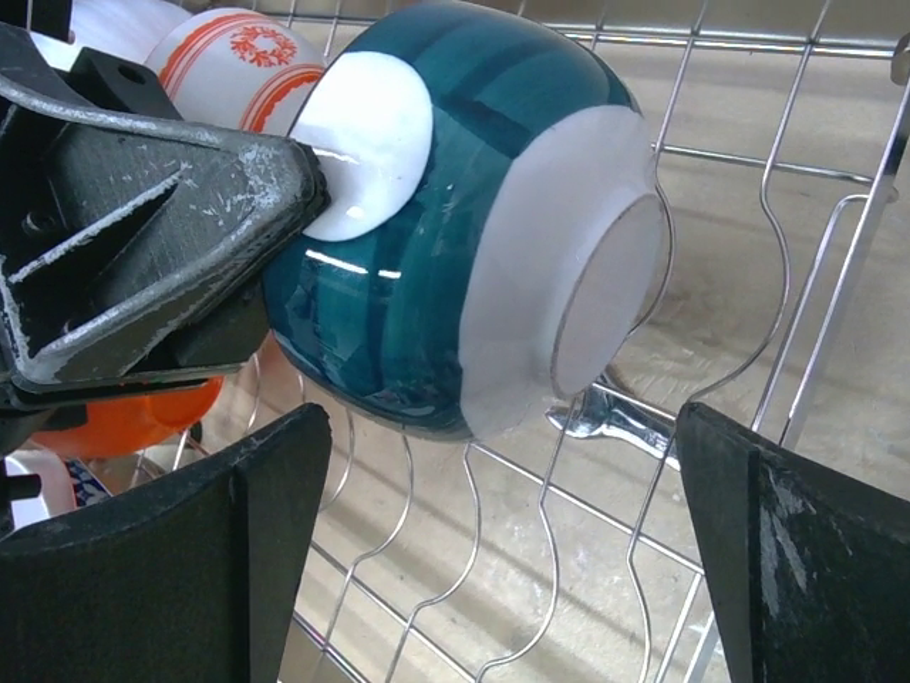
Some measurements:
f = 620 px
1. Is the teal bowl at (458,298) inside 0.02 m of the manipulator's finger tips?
No.
